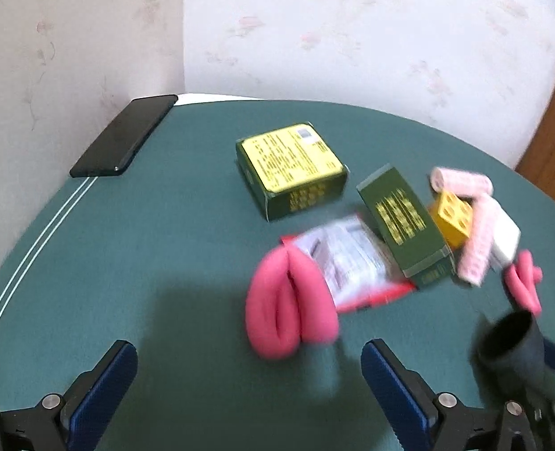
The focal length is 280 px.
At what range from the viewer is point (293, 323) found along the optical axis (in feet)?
0.490

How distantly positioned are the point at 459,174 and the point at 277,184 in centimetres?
18.7

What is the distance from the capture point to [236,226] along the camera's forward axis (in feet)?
0.750

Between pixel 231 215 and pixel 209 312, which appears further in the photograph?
pixel 231 215

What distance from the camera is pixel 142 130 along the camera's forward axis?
0.974 ft

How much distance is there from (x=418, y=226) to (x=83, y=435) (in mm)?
194

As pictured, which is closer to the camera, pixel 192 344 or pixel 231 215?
pixel 192 344

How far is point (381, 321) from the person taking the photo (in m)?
0.183

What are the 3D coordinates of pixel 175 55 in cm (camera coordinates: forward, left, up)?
(42.2, 17.7, 32.3)

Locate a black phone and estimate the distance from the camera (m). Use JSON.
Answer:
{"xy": [125, 136], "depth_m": 0.286}

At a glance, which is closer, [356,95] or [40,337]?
[40,337]

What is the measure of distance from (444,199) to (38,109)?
373 millimetres

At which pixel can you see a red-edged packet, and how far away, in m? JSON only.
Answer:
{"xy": [347, 261], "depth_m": 0.169}

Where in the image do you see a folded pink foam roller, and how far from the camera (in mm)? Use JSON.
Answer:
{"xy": [289, 305], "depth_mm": 152}

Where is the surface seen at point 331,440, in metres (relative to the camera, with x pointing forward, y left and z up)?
(0.124, -0.035, -0.122)

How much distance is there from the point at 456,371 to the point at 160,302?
22.7 centimetres

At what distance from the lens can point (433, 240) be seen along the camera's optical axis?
0.154m

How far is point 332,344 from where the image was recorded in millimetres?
167

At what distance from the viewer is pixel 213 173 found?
0.269 meters

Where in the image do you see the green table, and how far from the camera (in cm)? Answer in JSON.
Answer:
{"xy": [160, 239], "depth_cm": 21.0}

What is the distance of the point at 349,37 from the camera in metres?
0.424
